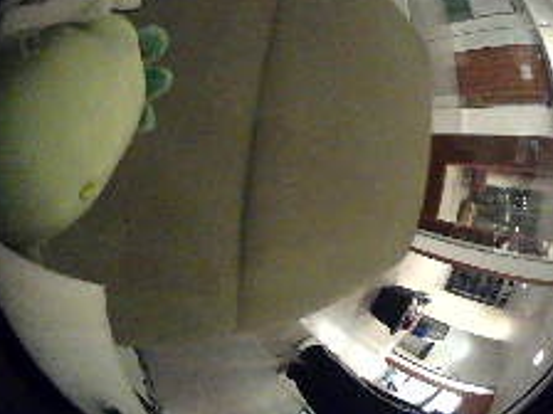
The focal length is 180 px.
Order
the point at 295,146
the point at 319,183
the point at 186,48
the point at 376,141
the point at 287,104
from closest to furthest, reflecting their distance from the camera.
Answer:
1. the point at 186,48
2. the point at 287,104
3. the point at 295,146
4. the point at 319,183
5. the point at 376,141

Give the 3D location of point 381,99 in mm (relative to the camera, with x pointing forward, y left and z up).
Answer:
(261, -191, 186)

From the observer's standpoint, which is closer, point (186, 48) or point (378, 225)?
point (186, 48)

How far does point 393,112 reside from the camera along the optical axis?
289mm

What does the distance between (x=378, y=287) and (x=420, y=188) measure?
4.559ft

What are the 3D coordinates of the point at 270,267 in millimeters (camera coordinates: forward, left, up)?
(241, 9, -78)

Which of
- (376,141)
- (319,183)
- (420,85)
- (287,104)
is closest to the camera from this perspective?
(287,104)

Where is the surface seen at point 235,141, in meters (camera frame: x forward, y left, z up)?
(0.174, 0.042, 0.063)

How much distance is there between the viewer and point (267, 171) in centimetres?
20.0

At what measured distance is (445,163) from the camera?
1012 mm

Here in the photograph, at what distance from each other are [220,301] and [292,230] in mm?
127

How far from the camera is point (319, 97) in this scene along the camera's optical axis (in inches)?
7.94

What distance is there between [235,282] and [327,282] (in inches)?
6.50

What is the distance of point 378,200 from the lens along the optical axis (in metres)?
0.329

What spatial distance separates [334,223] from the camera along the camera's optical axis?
27.8 cm

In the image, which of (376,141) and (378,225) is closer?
(376,141)

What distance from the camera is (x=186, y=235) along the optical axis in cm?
17.9

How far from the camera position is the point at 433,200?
1098 mm

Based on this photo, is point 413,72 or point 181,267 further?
point 413,72

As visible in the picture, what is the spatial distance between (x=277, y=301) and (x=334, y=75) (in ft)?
1.102

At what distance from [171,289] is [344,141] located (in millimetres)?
287

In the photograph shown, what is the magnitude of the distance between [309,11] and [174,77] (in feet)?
0.667

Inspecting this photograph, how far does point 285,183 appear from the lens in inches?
8.46
